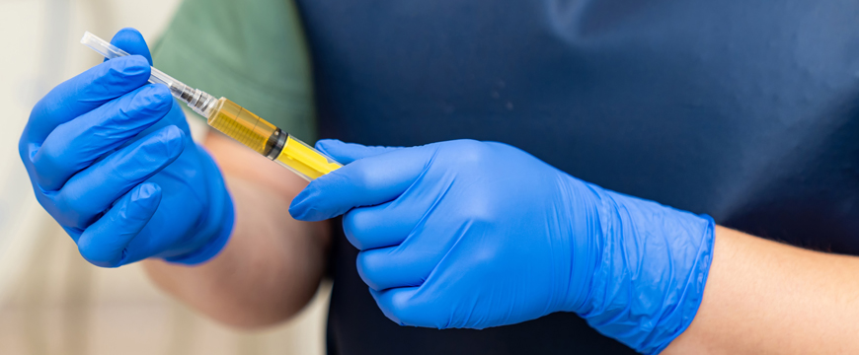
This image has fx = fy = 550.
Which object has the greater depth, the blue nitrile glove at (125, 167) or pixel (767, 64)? pixel (767, 64)
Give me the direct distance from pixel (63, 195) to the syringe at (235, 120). roughly 8.7 cm
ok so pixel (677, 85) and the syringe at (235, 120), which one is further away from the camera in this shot pixel (677, 85)
